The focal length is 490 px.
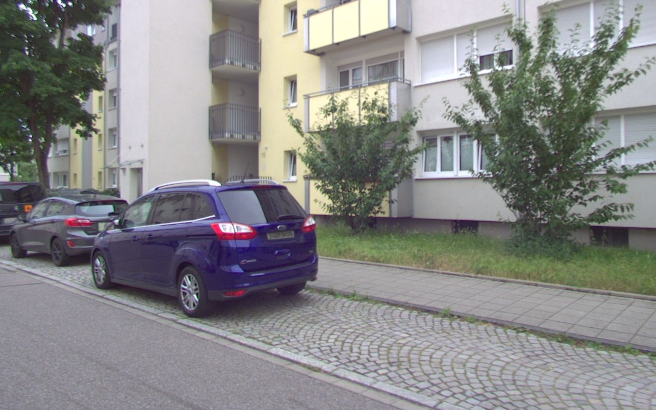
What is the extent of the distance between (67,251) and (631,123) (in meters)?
12.5

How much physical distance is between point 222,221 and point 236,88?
16.7 metres

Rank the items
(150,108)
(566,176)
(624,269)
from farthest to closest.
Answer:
(150,108)
(566,176)
(624,269)

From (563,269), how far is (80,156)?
3998cm

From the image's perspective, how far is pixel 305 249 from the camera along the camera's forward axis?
6600 millimetres

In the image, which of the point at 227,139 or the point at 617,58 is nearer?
the point at 617,58

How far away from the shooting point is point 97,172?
123 ft

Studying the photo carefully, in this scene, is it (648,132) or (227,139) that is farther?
(227,139)

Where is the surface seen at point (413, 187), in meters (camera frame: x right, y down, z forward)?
(2.59, -0.53, 14.60)

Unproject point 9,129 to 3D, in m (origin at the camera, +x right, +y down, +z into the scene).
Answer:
(-16.28, -3.80, 25.79)

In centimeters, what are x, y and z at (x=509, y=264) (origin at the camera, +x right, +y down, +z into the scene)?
(322, 102, 860)

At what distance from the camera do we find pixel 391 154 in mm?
12331

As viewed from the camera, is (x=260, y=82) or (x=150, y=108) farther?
(x=260, y=82)

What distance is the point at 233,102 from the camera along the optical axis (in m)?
21.5

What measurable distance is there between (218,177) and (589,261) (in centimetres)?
1660

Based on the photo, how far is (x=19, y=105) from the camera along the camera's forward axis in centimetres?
2701

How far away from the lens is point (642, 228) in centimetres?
1047

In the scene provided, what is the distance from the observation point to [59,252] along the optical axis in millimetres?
10361

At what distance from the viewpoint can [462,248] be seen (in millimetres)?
10183

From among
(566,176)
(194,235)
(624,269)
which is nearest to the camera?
(194,235)

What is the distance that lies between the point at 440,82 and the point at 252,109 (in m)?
10.5

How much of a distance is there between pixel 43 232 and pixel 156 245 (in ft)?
17.6

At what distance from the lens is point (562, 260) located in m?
8.46
